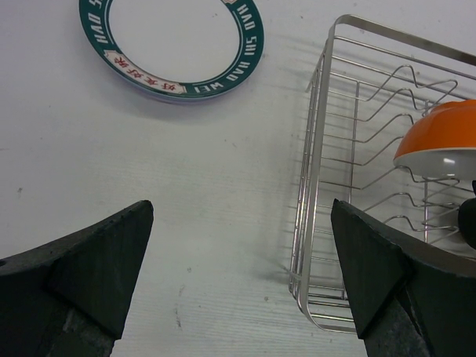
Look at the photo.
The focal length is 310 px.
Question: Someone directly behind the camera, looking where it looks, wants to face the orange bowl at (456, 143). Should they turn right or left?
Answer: right

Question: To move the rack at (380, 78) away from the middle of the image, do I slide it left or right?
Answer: right

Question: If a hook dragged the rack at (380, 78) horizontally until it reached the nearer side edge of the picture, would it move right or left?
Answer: right

